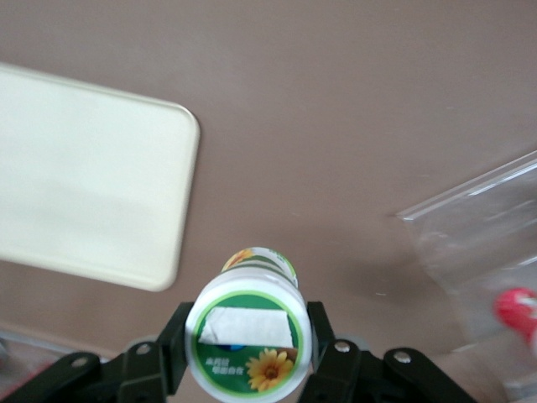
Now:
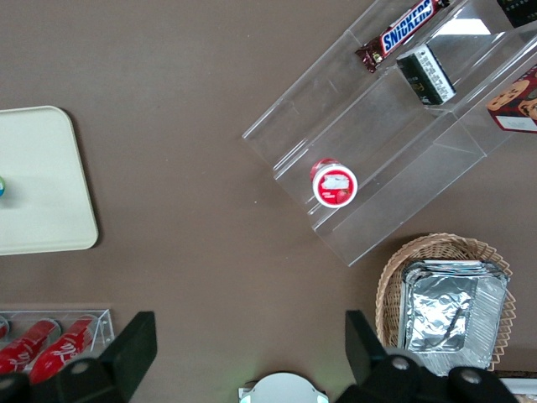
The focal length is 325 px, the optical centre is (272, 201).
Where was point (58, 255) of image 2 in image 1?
[106, 285]
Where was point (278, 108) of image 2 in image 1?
[449, 198]
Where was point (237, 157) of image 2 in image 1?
[379, 237]
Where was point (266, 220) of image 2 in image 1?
[383, 318]
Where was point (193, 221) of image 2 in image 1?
hidden
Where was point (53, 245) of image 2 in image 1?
[106, 271]
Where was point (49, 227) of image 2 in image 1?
[111, 249]
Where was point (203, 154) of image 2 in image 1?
[341, 222]
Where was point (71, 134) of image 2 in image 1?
[190, 147]
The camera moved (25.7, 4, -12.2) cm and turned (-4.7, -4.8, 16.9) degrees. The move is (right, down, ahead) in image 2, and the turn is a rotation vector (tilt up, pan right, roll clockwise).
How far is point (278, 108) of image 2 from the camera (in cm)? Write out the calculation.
In image 1: (449, 198)
Lens distortion: small
With the camera's turn undone = (449, 198) rotated by (4.7, 4.8, -16.9) degrees = (475, 112)
Parallax in x = 475 - 278 = 197 px
Pixels from centre = 475 - 272 = 203 px
Depth = (focal length × move right - pixels from centre × move ahead) / parallax = (325 × 25.7 - 203 × (-12.2)) / 197 = (8352.5 - (-2476.6)) / 197 = 10829.1 / 197 = 55.0 cm
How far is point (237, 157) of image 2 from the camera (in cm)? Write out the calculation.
In image 1: (379, 237)
Lens distortion: small
With the camera's turn undone = (379, 237) rotated by (4.7, 4.8, -16.9) degrees = (412, 174)
Parallax in x = 412 - 237 = 175 px
Pixels from centre = 412 - 272 = 140 px
Depth = (focal length × move right - pixels from centre × move ahead) / parallax = (325 × 25.7 - 140 × (-12.2)) / 175 = (8352.5 - (-1708)) / 175 = 10060.5 / 175 = 57.5 cm
